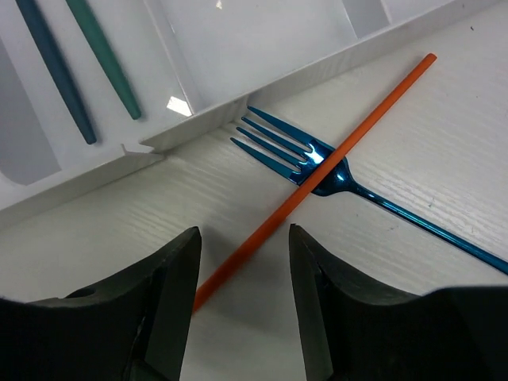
If the orange utensil seen at <349, 139> should be pushed away from the navy utensil seen at <55, 67>, do the fingers go on its left or right side in the camera image?
Left
Hooking the orange utensil seen at <349, 139> and towing it rightward across the picture would take it which way, away from the centre or toward the centre?
Away from the centre
To keep the navy utensil seen at <55, 67> in view, which half of the photo should you cover, the right or left?
Right
